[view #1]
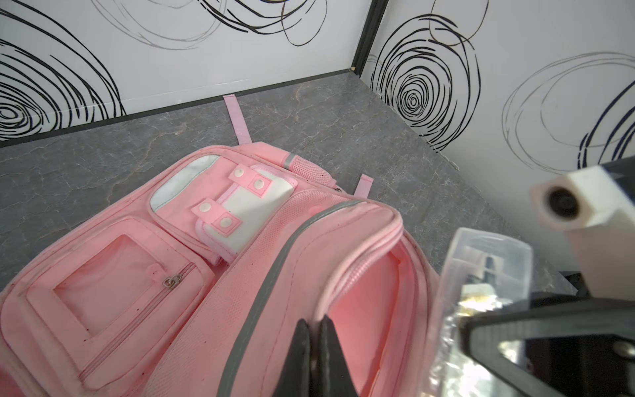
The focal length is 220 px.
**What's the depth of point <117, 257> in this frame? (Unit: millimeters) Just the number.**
232

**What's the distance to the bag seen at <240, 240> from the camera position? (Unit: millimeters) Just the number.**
236

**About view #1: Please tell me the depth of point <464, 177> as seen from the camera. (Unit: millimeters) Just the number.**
577

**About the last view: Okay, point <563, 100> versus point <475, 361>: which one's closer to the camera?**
point <475, 361>

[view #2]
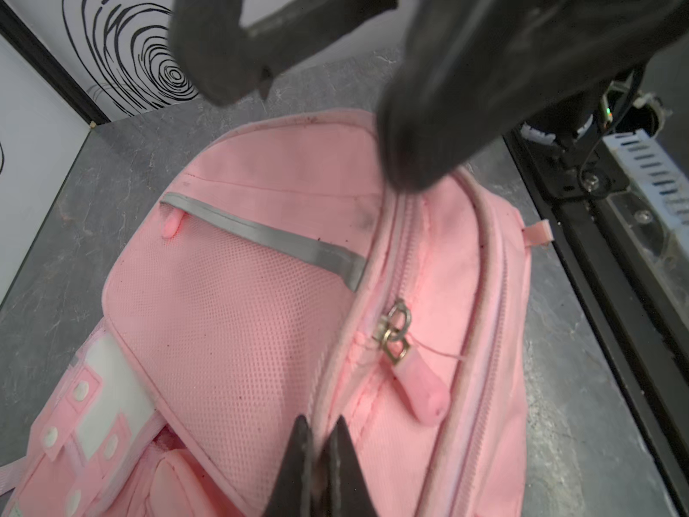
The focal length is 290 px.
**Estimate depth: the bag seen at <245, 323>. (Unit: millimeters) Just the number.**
132

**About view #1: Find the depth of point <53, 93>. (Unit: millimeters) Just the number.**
366

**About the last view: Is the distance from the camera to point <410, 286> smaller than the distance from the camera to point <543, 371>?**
yes

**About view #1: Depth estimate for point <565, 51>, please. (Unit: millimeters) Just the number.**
374

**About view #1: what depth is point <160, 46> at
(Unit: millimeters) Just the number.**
402

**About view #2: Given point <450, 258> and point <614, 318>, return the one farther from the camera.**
point <614, 318>

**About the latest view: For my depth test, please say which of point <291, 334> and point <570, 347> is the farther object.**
point <570, 347>

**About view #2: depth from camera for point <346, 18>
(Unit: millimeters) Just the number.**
85

